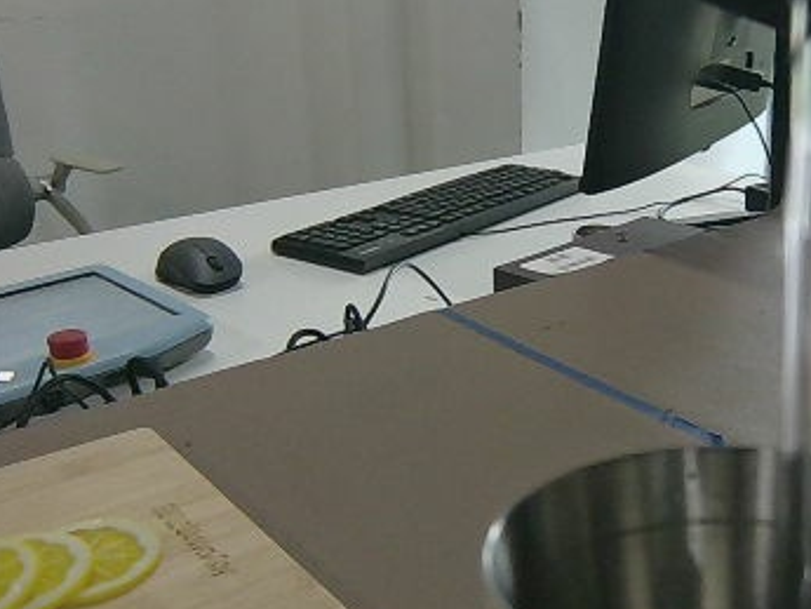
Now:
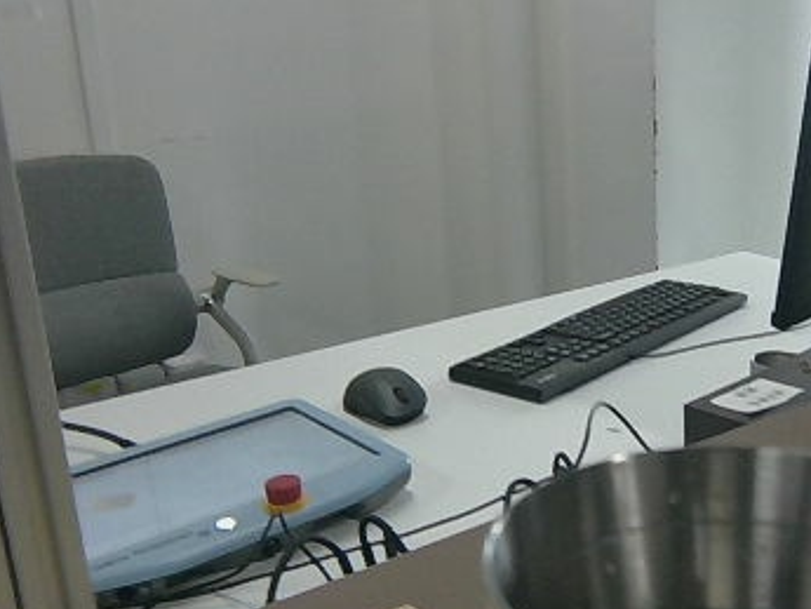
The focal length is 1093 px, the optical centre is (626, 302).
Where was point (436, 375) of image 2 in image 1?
[258, 247]
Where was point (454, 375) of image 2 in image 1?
[277, 247]
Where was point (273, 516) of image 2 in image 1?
[56, 369]
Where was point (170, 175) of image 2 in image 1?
[4, 56]
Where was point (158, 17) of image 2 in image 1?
out of view
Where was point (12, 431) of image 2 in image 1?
out of view
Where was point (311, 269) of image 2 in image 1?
[164, 160]
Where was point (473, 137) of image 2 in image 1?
[336, 27]
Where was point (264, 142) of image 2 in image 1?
[109, 24]
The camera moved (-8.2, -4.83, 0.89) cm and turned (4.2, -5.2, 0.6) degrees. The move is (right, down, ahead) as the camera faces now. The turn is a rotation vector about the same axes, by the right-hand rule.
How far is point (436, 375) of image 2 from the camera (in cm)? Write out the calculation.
Match in image 1: (258, 247)
Lens distortion: small
With the camera's turn undone = (258, 247) rotated by (-4.2, 5.2, -0.6) degrees = (366, 331)
Parallax in x = 366 - 436 = -70 px
Pixels from centre = 366 - 626 = -260 px
Depth = (focal length * move right - pixels from centre * move ahead) / parallax = (1093 * (-8.2) - (-260) * 0.89) / (-70) = (-8962.6 - (-231.4)) / (-70) = -8731.2 / (-70) = 124.7 cm
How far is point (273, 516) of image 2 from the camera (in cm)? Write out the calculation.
Match in image 1: (56, 369)
Lens distortion: small
With the camera's turn undone = (56, 369) rotated by (-4.2, 5.2, -0.6) degrees = (174, 451)
Parallax in x = 174 - 273 = -99 px
Pixels from centre = 174 - 626 = -452 px
Depth = (focal length * move right - pixels from centre * move ahead) / parallax = (1093 * (-8.2) - (-452) * 0.89) / (-99) = (-8962.6 - (-402.28)) / (-99) = -8560.32 / (-99) = 86.5 cm
